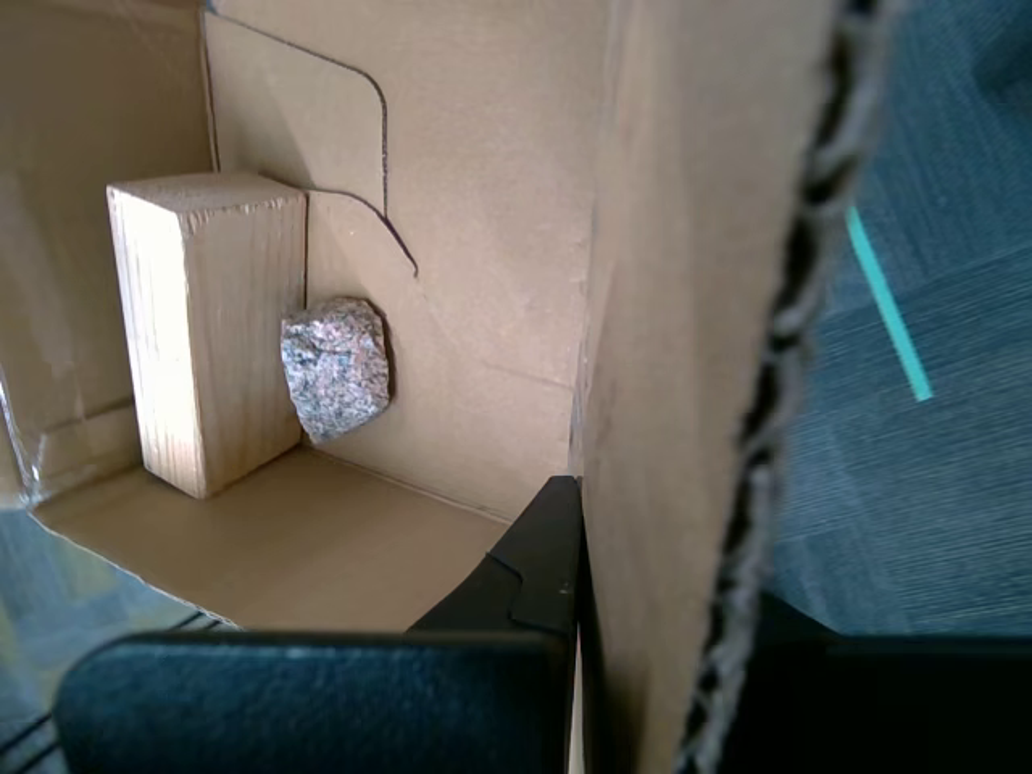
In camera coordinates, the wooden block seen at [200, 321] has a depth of 221 millimetres.
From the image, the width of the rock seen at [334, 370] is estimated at 42 millimetres.
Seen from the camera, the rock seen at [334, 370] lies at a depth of 248 millimetres.
